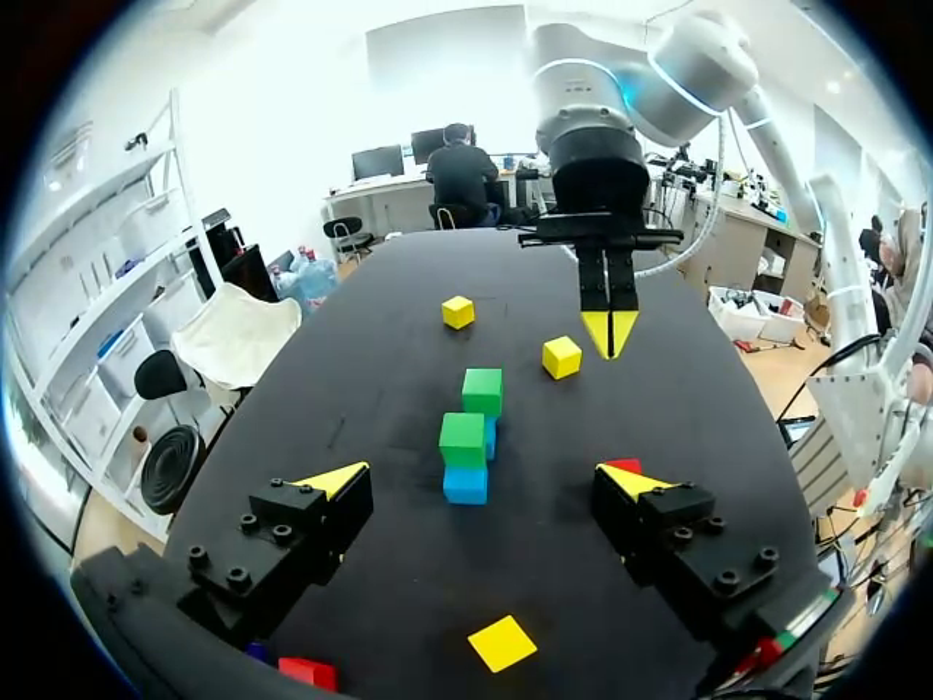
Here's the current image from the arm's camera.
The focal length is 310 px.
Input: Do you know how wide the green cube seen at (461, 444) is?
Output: 1.3in
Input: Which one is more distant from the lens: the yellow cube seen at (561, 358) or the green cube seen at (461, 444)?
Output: the yellow cube
